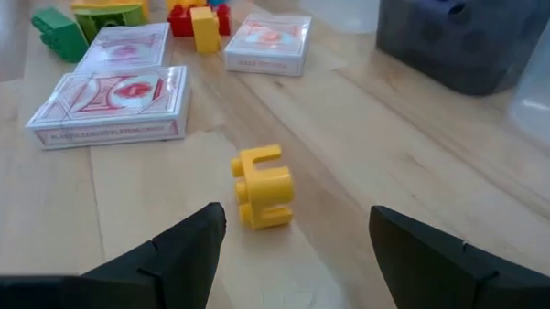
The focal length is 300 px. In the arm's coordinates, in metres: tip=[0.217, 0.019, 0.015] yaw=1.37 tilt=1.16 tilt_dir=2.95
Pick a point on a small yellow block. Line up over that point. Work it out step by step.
Small yellow block: pixel (205, 19)
Spot straight below the gripper: (295, 264)
Gap right in the picture: about -0.068 m
Gap up in the picture: about 0.220 m
Picture right, in the arm's axes = (cos(yaw), sin(yaw)) = (cos(1.37), sin(1.37)) = (0.199, 0.980)
Picture up, in the arm's axes = (-sin(yaw), cos(yaw)) = (-0.980, 0.199)
Move = gap right * picture right + gap up * picture up = -0.068 * (0.199, 0.980) + 0.220 * (-0.980, 0.199) = (-0.229, -0.023) m
Goal = tip + move = (0.217, 0.019) + (-0.229, -0.023) = (-0.012, -0.004) m
Distance to move = sqrt((-0.229)^2 + (-0.023)^2) = 0.230 m
Lined up before the move (within 0.02 m)? 0.230 >= 0.02, so no
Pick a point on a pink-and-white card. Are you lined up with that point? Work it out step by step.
Pink-and-white card: pixel (127, 47)
Spot straight below the gripper: (295, 264)
Gap right in the picture: about -0.134 m
Gap up in the picture: about 0.191 m
Picture right, in the arm's axes = (cos(yaw), sin(yaw)) = (cos(1.37), sin(1.37)) = (0.199, 0.980)
Picture up, in the arm's axes = (-sin(yaw), cos(yaw)) = (-0.980, 0.199)
Move = gap right * picture right + gap up * picture up = -0.134 * (0.199, 0.980) + 0.191 * (-0.980, 0.199) = (-0.214, -0.093) m
Goal = tip + move = (0.217, 0.019) + (-0.214, -0.093) = (0.003, -0.074) m
Distance to move = sqrt((-0.214)^2 + (-0.093)^2) = 0.233 m
Lined up (within 0.02 m)? 0.233 >= 0.02, so no
